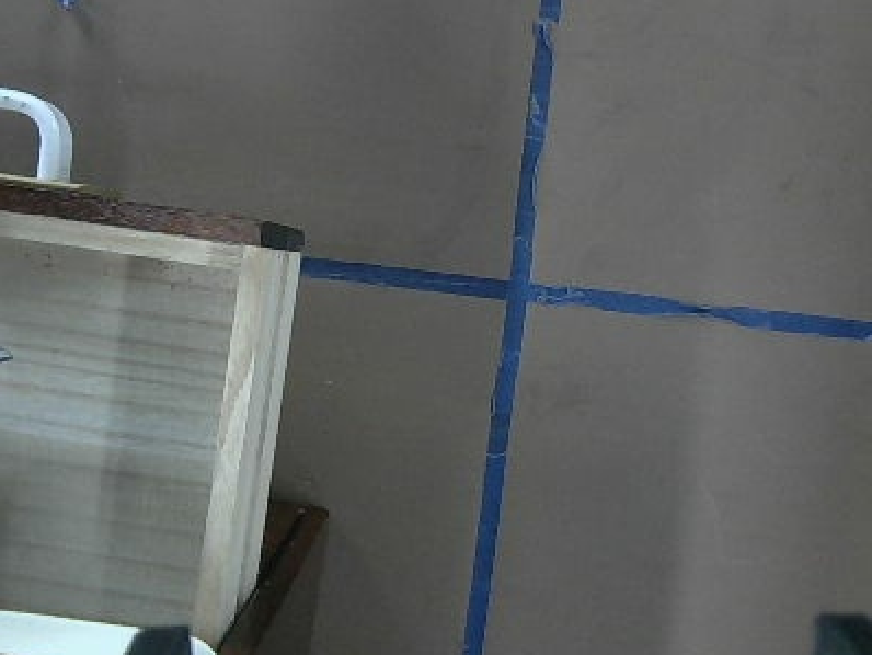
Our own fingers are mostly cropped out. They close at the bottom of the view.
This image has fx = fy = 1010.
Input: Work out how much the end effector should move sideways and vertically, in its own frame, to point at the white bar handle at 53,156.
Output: 14.5cm to the left; 8.2cm up
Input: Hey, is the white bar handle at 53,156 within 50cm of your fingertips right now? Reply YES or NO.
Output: YES
